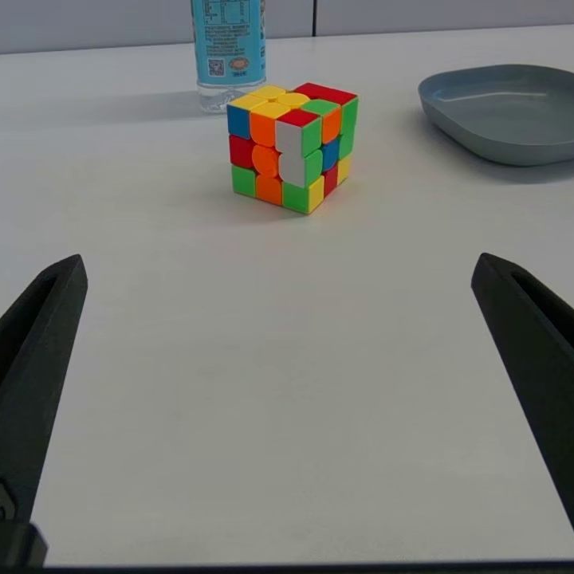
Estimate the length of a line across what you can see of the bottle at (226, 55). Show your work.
Physical size ≈ 5.3 cm
Edge pixels: (195, 56), (264, 55)
Apparent size = √((264 - 195)² + (56 - 55)²) = 69 px
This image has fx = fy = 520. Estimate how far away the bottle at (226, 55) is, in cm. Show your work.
Depth = focal length × physical size / apparent size = 520 × 5.3 / 69 = 39.9 cm
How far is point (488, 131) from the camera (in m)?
0.380
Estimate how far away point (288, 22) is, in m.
0.572
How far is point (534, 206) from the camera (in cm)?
30.6
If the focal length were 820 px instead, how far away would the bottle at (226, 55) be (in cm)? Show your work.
Depth = focal length × physical size / apparent size = 820 × 5.3 / 69 = 63.0 cm
